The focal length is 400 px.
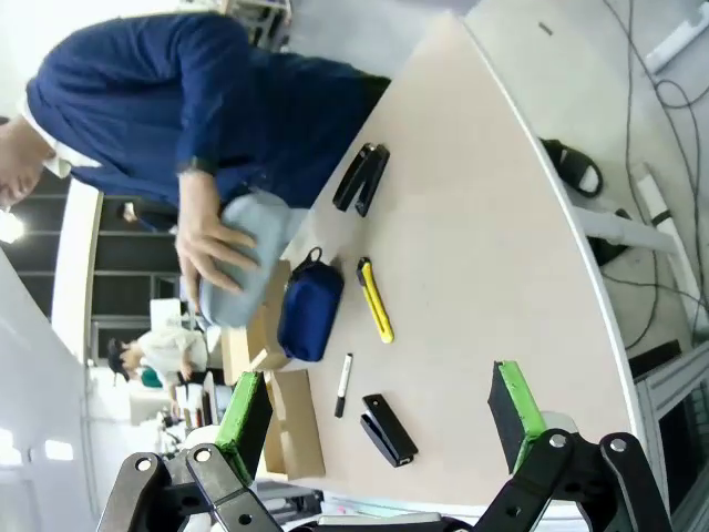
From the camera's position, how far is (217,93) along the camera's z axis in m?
0.512

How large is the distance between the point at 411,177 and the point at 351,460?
50.6 centimetres

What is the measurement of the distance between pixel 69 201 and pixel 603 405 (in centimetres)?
715.5

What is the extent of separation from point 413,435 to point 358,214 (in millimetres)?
354

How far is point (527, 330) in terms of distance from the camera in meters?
0.370

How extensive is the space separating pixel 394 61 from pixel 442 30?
164.0 centimetres

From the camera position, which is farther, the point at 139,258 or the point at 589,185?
the point at 139,258

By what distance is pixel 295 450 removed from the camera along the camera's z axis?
784 mm

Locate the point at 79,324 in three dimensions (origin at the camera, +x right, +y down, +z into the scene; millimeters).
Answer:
(-4165, 754, 5084)

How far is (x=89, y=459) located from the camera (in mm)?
4503

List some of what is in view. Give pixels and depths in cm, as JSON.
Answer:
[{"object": "knife", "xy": [374, 302], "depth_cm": 61.0}, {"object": "stapler", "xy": [389, 429], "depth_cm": 54.7}]

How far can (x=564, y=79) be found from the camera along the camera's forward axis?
114.3 centimetres

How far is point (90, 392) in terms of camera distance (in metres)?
5.056

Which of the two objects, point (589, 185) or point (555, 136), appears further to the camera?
point (555, 136)

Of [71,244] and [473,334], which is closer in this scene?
[473,334]

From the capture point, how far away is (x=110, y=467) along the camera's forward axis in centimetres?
474.9

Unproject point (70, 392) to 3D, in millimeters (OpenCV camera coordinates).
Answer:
(-3745, 1561, 4227)

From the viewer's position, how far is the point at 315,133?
0.775 m
